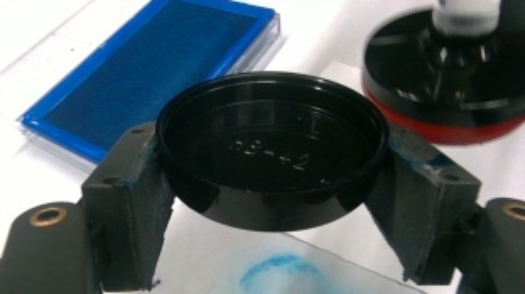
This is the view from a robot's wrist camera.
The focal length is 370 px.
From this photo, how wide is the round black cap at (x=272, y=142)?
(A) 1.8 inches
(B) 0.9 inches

(A) 1.8 inches

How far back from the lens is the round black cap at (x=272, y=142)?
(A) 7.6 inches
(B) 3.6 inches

(B) 3.6 inches

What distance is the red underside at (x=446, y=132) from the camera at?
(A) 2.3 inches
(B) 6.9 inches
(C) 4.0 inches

(C) 4.0 inches

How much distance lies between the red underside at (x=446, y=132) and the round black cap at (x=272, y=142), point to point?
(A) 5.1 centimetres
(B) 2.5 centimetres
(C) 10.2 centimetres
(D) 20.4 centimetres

(A) 5.1 centimetres

